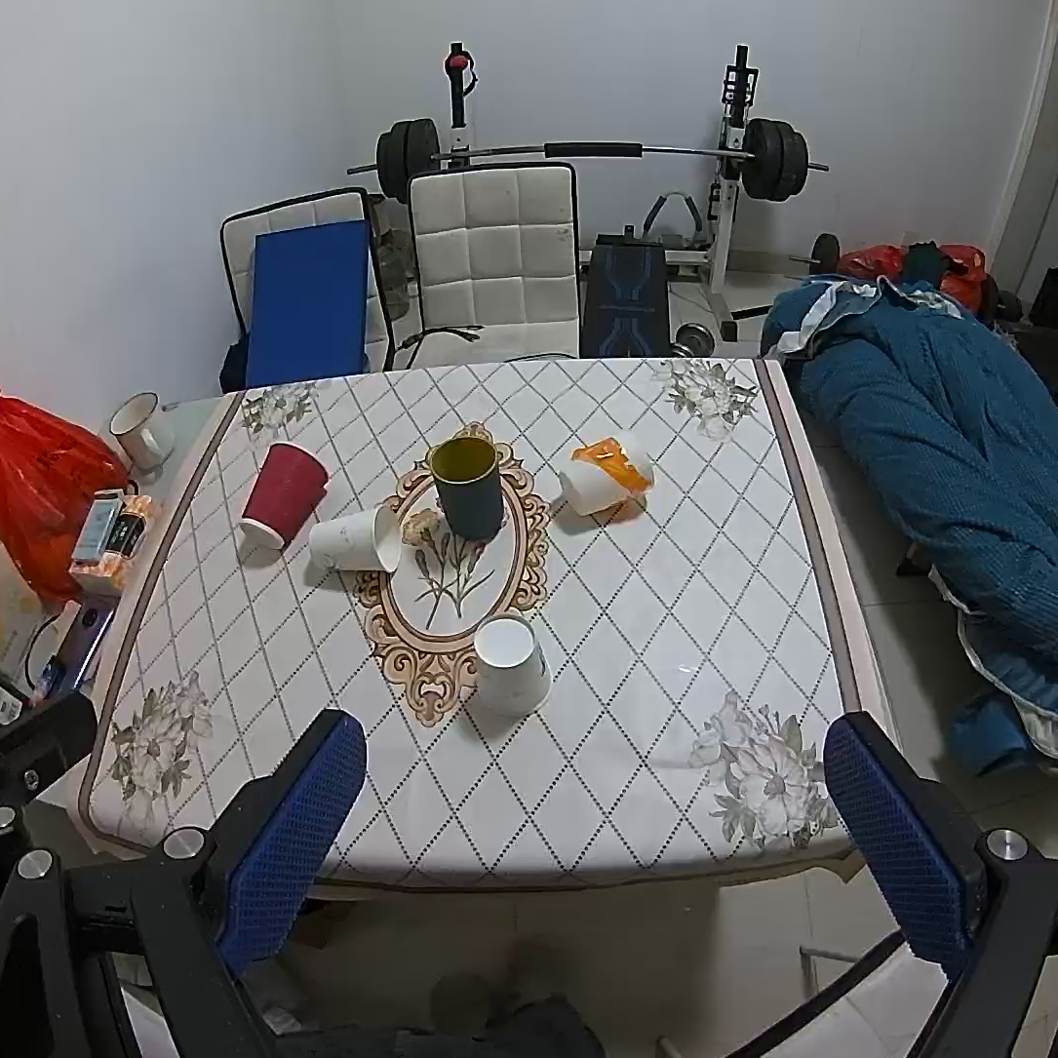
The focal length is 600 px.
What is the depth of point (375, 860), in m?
0.477
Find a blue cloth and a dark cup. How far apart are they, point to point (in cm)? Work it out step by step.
Blue cloth: pixel (1038, 540), depth ≈ 106.5 cm
Dark cup: pixel (463, 465), depth ≈ 65.6 cm
Offset in the image plane ≈ 113.6 cm
Depth offset = 106.5 - 65.6 = 40.9 cm
Total distance = √(offset in the image plane² + depth offset²) = √(113.6² + 40.9²) = 120.7 cm
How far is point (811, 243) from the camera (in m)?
2.474
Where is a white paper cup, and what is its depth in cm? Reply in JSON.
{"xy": [361, 540], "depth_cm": 61.9}
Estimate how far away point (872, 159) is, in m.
2.054
